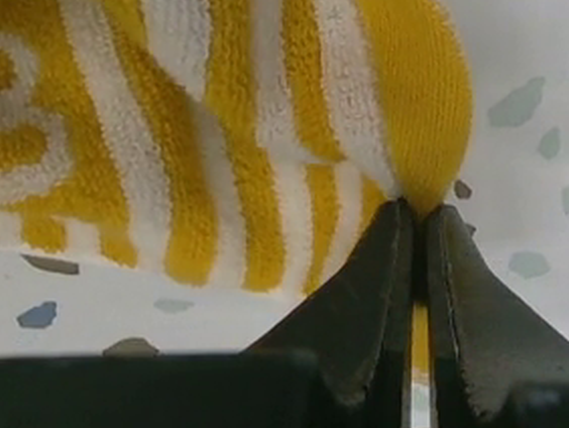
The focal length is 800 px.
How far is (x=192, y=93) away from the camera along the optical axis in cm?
14.0

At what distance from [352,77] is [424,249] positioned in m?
0.04

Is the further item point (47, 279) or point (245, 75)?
point (47, 279)

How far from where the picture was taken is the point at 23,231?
0.567ft

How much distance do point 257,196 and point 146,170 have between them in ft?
0.07

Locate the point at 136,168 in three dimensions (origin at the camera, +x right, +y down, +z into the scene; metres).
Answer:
(-0.027, -0.009, 0.155)

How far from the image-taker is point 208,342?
21.0 centimetres

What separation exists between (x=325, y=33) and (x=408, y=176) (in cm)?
3.1

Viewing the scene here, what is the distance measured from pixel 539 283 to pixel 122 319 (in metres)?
0.10

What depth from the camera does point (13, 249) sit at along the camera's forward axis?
0.18 meters

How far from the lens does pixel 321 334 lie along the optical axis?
87mm

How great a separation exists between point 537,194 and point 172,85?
3.32 inches

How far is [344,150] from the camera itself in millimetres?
146

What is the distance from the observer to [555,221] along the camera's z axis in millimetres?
180

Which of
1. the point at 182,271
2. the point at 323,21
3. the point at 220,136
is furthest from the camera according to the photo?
the point at 182,271

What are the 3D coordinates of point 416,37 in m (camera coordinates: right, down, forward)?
(0.022, -0.030, 0.130)

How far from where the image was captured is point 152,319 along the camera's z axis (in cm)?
20.5

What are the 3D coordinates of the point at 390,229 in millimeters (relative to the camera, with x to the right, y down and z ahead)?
(17, 2, 126)

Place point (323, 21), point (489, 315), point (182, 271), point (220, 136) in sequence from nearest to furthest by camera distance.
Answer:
point (489, 315)
point (323, 21)
point (220, 136)
point (182, 271)

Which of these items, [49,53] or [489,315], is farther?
[49,53]

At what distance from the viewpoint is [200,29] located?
5.01 inches

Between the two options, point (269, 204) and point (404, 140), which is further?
point (269, 204)
